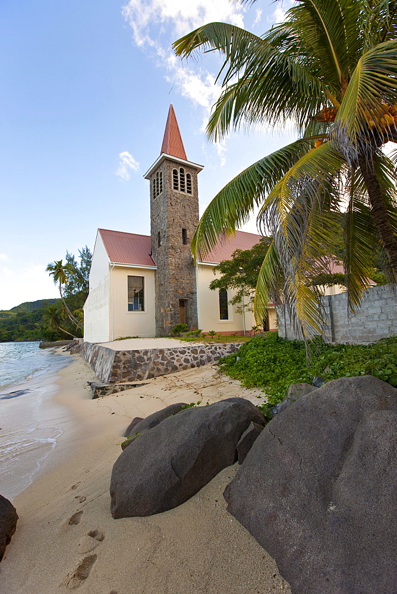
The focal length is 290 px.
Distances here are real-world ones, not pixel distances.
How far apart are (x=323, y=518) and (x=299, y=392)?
6.09 ft

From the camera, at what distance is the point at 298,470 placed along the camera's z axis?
2.24 metres

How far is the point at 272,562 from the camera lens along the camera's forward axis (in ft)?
6.39

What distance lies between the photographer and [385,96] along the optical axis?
3029mm

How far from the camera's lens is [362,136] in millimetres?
3535

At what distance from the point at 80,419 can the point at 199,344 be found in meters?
5.49

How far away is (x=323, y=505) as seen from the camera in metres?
1.98

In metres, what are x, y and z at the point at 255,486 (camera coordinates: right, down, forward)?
(0.46, 1.54, 2.36)

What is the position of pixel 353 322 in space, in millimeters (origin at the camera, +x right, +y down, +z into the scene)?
(4070, 680, 7617)

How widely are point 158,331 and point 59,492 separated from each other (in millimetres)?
15200

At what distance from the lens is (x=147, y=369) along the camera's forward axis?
9.27 m

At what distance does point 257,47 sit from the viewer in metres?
4.62

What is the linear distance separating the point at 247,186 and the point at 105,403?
610 cm

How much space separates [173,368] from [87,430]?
14.2 feet

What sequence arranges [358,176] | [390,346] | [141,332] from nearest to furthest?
[358,176], [390,346], [141,332]

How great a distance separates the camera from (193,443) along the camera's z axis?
2.84 meters

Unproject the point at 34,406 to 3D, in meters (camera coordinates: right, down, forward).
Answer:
(-4.63, 3.09, 8.16)

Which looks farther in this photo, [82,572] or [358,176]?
[358,176]

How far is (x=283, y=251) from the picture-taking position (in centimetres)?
364

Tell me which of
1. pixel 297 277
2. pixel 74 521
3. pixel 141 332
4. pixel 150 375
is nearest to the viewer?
pixel 74 521

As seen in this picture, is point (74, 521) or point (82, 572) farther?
point (74, 521)

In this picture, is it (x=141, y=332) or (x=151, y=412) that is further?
(x=141, y=332)

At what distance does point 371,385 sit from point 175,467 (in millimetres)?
1959
